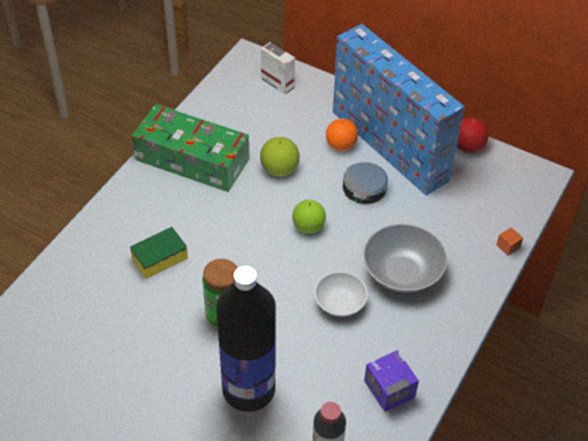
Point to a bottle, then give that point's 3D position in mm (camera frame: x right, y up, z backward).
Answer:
(329, 424), at (53, -305, -1526)

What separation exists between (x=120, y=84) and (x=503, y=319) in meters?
1.41

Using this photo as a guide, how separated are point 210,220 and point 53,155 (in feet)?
4.17

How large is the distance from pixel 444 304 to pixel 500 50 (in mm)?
646

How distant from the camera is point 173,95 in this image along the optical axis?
319.4 cm

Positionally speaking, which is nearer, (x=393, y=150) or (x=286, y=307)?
(x=286, y=307)

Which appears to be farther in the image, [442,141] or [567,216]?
[567,216]

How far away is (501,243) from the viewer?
1.85 metres

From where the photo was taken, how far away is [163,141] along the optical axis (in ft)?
6.31

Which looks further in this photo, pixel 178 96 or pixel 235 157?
pixel 178 96

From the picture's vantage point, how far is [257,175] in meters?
1.97

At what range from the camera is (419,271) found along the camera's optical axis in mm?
1821

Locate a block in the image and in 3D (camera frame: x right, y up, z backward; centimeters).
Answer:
(509, 241), at (38.8, -3.7, -183.4)

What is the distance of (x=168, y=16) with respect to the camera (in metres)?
3.07

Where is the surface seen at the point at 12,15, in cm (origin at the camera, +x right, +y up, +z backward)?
(-89.2, 65.1, -322.6)

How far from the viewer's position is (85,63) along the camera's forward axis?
327.9cm

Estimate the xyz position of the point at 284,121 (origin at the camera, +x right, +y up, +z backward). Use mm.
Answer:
(-20, 200, -2061)

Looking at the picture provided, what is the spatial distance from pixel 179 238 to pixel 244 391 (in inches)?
13.81

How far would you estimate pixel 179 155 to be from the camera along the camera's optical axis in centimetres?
191.6
